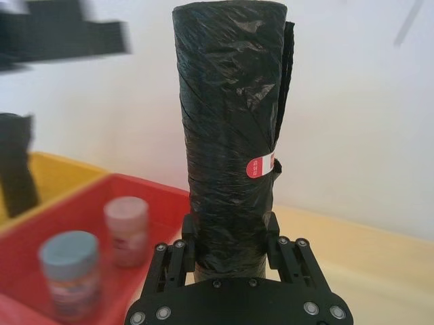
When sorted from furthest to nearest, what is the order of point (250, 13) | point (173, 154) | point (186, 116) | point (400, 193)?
point (173, 154) → point (400, 193) → point (186, 116) → point (250, 13)

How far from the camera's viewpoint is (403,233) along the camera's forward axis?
346 mm

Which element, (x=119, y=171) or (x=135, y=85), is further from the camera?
(x=119, y=171)

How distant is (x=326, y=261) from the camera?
0.342 metres

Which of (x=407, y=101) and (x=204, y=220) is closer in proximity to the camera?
(x=204, y=220)

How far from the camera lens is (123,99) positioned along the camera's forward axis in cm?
43.7

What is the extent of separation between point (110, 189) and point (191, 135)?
1.071 feet

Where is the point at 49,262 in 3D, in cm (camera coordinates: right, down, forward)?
(-14.5, 8.7, 23.0)

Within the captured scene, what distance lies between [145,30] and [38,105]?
28.8 centimetres

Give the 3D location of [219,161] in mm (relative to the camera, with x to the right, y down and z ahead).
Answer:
(2, -1, 122)

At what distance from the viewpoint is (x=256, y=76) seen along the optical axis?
10.2cm

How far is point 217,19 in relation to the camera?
9.3cm

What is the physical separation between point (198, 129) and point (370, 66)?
0.256m

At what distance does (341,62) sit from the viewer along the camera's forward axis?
0.966 feet

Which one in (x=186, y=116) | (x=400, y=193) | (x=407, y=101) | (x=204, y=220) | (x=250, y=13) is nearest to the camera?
(x=250, y=13)

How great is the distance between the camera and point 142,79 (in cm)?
40.8

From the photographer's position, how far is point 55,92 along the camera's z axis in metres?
0.484

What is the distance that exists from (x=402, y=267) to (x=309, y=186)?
145 millimetres

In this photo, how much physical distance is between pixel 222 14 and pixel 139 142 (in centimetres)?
39.0

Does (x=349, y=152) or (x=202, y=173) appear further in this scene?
(x=349, y=152)

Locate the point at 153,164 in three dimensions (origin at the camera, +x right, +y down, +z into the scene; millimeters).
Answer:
(-108, 2, 464)

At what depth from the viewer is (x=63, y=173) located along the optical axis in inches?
17.58

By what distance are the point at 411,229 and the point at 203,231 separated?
32.6 cm
